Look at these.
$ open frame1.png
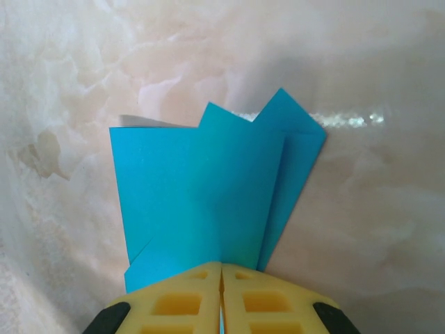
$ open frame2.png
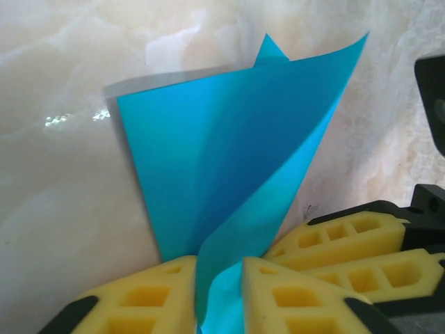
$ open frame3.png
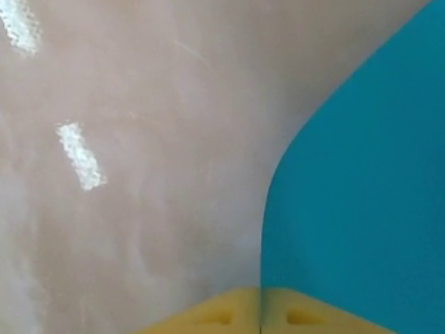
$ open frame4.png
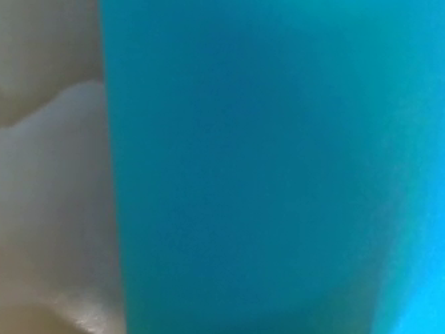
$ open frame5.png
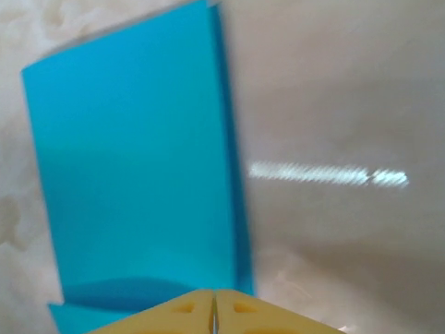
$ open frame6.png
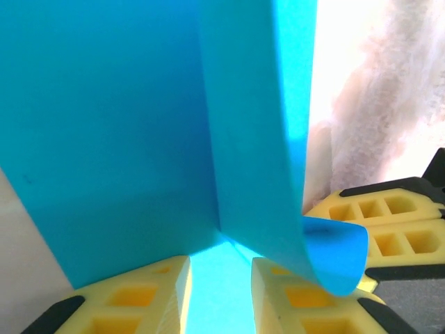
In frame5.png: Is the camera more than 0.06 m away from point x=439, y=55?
yes
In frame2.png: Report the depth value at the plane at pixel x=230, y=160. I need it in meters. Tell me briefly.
That's 0.089 m.
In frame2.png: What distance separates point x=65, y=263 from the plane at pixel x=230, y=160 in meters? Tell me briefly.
About 0.054 m.
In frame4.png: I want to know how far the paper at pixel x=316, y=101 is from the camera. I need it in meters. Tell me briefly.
Roughly 0.082 m.
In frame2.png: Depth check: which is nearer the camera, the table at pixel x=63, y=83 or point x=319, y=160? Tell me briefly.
Going with the table at pixel x=63, y=83.
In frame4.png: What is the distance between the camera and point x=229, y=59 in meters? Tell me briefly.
That's 0.075 m.
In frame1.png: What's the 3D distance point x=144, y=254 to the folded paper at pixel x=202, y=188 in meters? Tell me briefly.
The distance is about 0.048 m.
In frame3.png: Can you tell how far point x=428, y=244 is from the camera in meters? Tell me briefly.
Roughly 0.131 m from the viewpoint.
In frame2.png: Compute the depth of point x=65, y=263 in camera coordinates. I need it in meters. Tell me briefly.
Close to 0.068 m.
